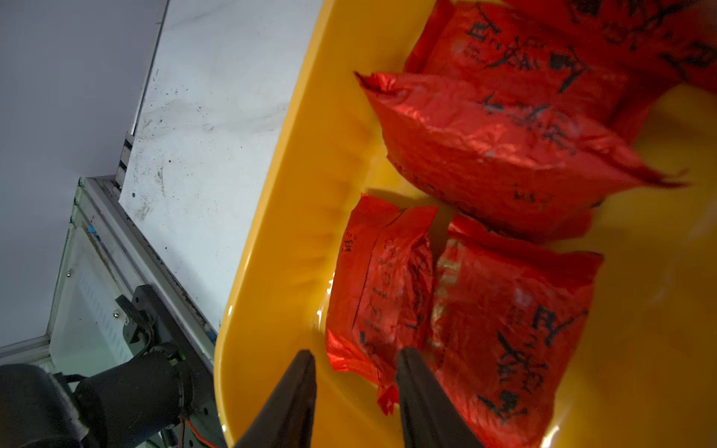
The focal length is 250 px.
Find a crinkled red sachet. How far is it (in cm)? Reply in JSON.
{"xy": [379, 305], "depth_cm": 11.4}
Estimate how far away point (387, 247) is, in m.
0.12
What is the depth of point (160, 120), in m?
0.27
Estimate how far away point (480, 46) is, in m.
0.11
